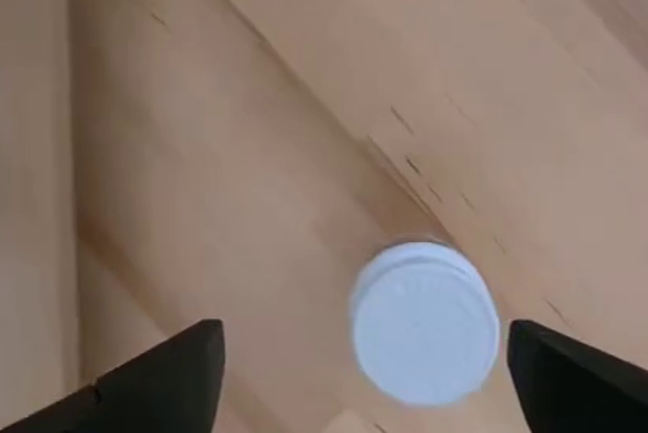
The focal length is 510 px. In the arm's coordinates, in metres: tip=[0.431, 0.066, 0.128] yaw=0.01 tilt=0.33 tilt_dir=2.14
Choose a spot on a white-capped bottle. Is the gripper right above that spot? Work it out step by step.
White-capped bottle: at (425, 321)
Spot straight below the gripper: (385, 303)
Offset right in the picture ≈ 0.011 m
Offset up in the picture ≈ -0.004 m
Picture right, in the arm's axes = (cos(yaw), sin(yaw)) = (cos(0.01), sin(0.01)) = (1.000, 0.010)
Picture up, in the arm's axes = (-sin(yaw), cos(yaw)) = (-0.010, 1.000)
Move = offset right * picture right + offset up * picture up = 0.011 * (1.000, 0.010) + (-0.004) * (-0.010, 1.000) = (0.011, -0.004) m
Goal = tip + move = (0.431, 0.066) + (0.011, -0.004) = (0.442, 0.062) m
Distance to move = sqrt(0.011^2 + (-0.004)^2) = 0.012 m
Lined up (within 0.02 m)? 0.012 < 0.02, so yes
